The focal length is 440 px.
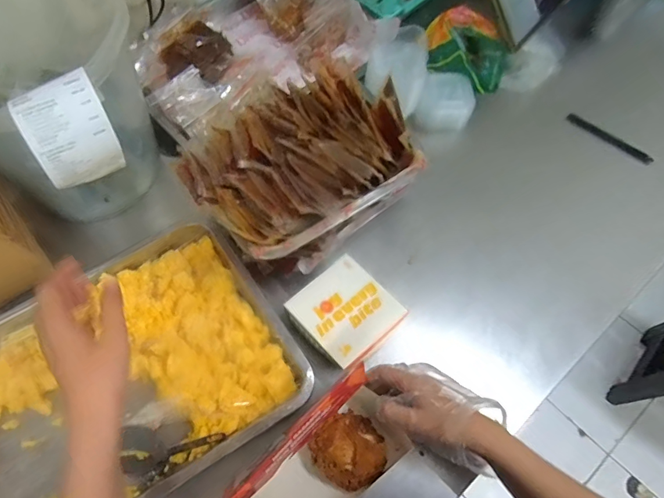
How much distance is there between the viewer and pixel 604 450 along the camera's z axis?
1.367 metres

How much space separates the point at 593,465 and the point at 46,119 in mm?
1611

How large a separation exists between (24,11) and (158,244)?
1.185ft

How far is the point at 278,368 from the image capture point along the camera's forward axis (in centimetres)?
50.4

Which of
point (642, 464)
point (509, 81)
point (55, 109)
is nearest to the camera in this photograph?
point (55, 109)

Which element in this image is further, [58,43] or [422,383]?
[58,43]

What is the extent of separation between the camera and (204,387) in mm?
509

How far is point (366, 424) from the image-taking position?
505 mm

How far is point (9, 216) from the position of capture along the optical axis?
493 mm

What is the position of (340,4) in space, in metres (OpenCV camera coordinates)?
(0.009, -0.389, 0.757)

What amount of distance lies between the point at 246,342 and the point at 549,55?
0.673 metres

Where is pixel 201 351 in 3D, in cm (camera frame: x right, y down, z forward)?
(-16.3, 12.9, 52.5)

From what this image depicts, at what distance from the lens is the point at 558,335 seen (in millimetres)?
624

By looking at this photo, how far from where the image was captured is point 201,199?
487 mm

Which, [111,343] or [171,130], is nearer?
[111,343]

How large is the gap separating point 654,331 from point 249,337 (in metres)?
1.457

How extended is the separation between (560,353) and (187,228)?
0.536 metres

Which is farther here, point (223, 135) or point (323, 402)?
point (223, 135)

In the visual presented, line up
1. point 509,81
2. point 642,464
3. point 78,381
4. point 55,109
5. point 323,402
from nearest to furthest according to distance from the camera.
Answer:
point 78,381
point 323,402
point 55,109
point 509,81
point 642,464

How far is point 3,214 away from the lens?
478 mm

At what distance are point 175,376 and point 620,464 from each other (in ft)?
4.686

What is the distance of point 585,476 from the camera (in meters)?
1.335

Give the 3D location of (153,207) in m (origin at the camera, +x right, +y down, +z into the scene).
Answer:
(-0.313, -0.070, 0.751)
